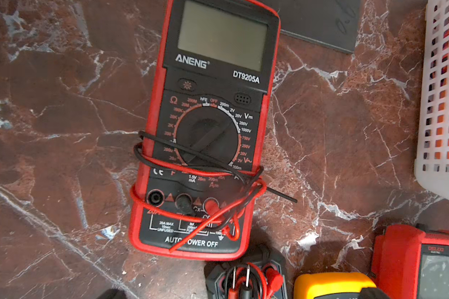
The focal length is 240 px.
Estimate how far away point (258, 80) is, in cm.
17.9
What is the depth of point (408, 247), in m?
0.20
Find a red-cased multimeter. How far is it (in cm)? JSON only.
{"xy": [220, 32], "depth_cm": 17.4}
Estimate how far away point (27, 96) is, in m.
0.18
